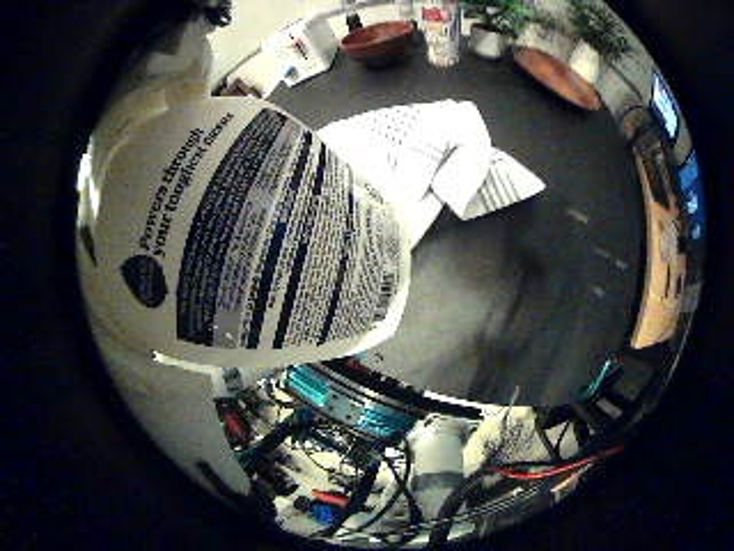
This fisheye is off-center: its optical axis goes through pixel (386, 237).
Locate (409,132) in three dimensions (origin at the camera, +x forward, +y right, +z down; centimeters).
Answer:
(19.1, 2.4, -12.3)

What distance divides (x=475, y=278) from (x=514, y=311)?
0.074 meters

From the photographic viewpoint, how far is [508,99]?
24.1cm

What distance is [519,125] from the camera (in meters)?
0.228

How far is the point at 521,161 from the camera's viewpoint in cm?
21.8

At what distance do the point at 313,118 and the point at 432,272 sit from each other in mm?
413

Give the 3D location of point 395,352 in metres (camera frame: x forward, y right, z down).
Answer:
(0.211, 0.008, 0.167)

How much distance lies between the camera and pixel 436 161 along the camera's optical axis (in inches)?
7.72

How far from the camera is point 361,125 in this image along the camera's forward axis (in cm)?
21.3

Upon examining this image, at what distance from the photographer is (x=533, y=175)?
0.197m

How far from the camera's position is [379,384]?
29.7 cm

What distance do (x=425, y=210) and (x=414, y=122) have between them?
0.368 feet

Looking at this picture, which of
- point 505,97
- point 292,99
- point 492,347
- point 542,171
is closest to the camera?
point 492,347

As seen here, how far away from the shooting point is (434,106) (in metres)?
0.177

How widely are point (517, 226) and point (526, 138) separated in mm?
164

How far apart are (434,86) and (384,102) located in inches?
4.42

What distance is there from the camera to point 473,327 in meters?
0.196

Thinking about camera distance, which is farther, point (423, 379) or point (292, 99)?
point (292, 99)

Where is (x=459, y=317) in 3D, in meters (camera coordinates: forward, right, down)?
(0.203, 0.092, 0.112)

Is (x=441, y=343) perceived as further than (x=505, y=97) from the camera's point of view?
No

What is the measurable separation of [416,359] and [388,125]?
31.3cm

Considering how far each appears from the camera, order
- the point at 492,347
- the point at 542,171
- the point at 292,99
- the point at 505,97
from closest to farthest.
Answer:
the point at 492,347 < the point at 542,171 < the point at 505,97 < the point at 292,99

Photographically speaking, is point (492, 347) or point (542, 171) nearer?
point (492, 347)
